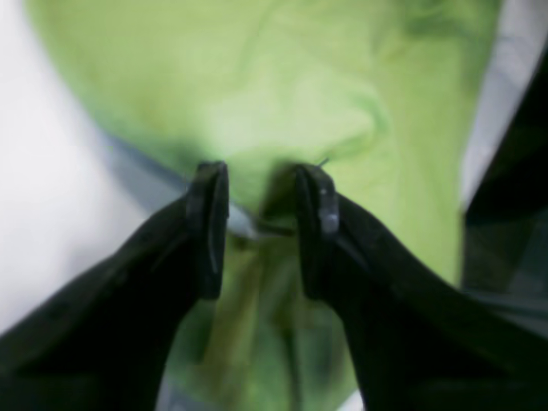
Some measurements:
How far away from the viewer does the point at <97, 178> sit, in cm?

12.6 cm

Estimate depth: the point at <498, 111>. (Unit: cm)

21.5 cm

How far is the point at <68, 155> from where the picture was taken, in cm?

12.3 cm

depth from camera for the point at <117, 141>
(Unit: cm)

12.7 cm

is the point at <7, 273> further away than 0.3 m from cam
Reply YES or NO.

NO

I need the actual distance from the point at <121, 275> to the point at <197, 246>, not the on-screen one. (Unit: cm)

2.2 cm

